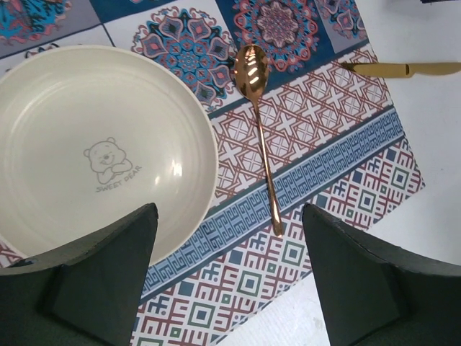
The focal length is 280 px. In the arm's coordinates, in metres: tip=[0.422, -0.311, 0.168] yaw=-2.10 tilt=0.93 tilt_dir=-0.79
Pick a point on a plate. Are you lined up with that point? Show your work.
Plate: at (106, 136)
Where the gripper would land, going straight down: (183, 194)
Gap right in the image: about -0.073 m
Gap up in the image: about 0.056 m
Image right, in the arm's axes = (cos(yaw), sin(yaw)) = (cos(-2.10), sin(-2.10)) = (-0.505, -0.863)
Image up, in the arm's axes = (-sin(yaw), cos(yaw)) = (0.863, -0.505)
Move = gap right * image right + gap up * image up = -0.073 * (-0.505, -0.863) + 0.056 * (0.863, -0.505) = (0.085, 0.035) m
Goal = tip + move = (0.422, -0.311) + (0.085, 0.035) = (0.507, -0.276) m
Distance to move = sqrt(0.085^2 + 0.035^2) = 0.092 m
Lined up (within 0.02 m)? 0.092 >= 0.02, so no
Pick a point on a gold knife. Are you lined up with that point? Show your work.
Gold knife: at (434, 68)
Where the gripper would land, going straight down: (183, 194)
Gap right in the image: about 0.347 m
Gap up in the image: about 0.168 m
Image right, in the arm's axes = (cos(yaw), sin(yaw)) = (cos(-2.10), sin(-2.10)) = (-0.505, -0.863)
Image up, in the arm's axes = (-sin(yaw), cos(yaw)) = (0.863, -0.505)
Move = gap right * image right + gap up * image up = 0.347 * (-0.505, -0.863) + 0.168 * (0.863, -0.505) = (-0.030, -0.384) m
Goal = tip + move = (0.422, -0.311) + (-0.030, -0.384) = (0.392, -0.695) m
Distance to move = sqrt((-0.030)^2 + (-0.384)^2) = 0.385 m
Lined up (within 0.02 m)? 0.385 >= 0.02, so no
